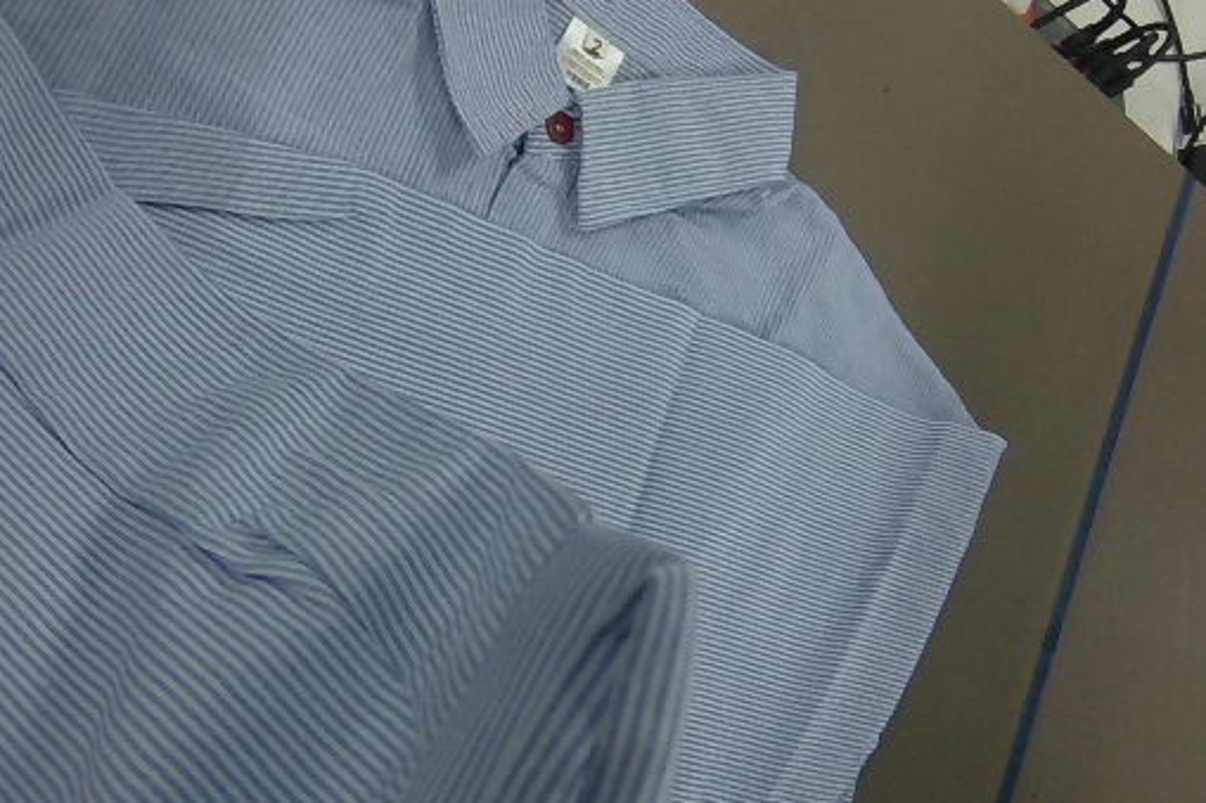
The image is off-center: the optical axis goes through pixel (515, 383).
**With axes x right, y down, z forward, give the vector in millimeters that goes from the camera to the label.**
(29, -125, 425)

